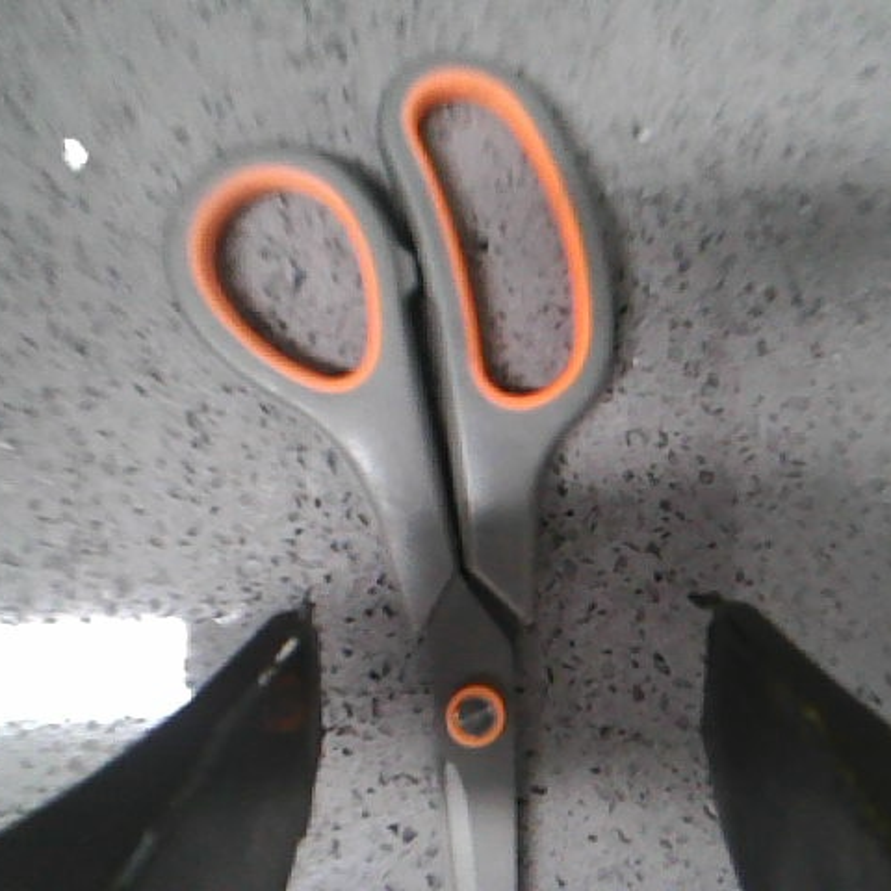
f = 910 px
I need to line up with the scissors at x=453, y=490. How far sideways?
1.2 cm left
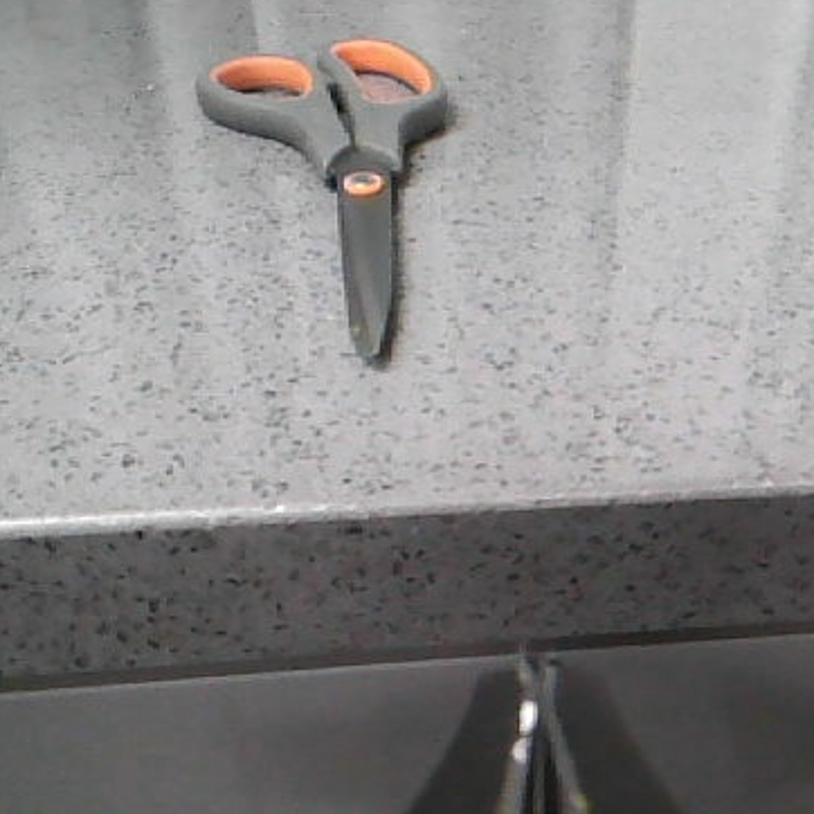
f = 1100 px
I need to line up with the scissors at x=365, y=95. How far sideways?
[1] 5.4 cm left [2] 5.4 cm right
1
